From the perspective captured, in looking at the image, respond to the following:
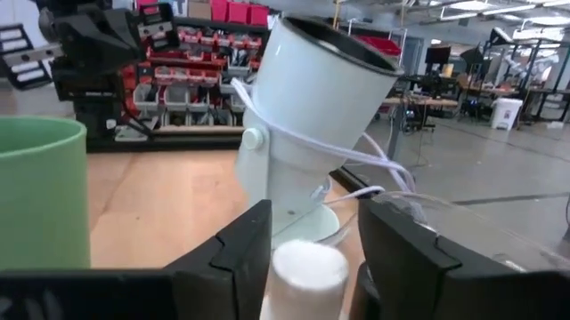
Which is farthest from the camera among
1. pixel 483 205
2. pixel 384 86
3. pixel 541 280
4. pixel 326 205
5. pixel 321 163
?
pixel 483 205

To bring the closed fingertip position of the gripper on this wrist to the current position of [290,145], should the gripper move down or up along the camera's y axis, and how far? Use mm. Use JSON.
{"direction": "up", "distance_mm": 31}

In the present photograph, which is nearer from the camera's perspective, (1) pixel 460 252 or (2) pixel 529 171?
(1) pixel 460 252

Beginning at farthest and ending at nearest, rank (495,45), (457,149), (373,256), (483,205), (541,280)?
(495,45), (457,149), (483,205), (373,256), (541,280)

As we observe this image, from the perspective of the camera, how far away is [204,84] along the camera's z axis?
6.352ft

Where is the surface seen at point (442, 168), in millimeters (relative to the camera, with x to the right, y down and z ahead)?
(1561, 68, 2868)

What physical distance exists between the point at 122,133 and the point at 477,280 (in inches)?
21.61

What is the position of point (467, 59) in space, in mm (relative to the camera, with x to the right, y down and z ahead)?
(2670, -1520, 4213)

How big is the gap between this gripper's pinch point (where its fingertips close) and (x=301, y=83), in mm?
115

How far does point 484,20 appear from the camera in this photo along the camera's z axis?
14.228 ft

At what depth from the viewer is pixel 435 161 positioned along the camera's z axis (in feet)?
10.037

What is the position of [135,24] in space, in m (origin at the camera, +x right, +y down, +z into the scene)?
(-0.170, -0.156, 0.322)

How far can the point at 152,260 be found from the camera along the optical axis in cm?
24.2

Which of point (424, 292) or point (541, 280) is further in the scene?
point (424, 292)

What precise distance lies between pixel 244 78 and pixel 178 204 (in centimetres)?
172.4

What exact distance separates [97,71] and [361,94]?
269mm

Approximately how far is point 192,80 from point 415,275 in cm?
205.1

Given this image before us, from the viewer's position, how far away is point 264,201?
10.4 cm

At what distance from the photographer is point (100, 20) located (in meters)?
0.302

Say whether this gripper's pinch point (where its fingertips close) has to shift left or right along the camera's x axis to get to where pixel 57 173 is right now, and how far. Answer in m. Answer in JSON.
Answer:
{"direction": "left", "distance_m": 0.122}

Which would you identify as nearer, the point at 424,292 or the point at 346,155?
the point at 424,292

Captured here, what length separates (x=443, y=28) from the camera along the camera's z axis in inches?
170.43

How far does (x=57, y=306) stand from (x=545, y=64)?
19.634ft

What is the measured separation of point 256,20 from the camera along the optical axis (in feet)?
6.091

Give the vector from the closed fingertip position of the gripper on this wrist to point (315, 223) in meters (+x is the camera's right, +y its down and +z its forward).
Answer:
(0.019, 0.044, 0.181)

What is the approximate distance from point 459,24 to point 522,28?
0.921 metres

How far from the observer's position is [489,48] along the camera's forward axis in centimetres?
437.8
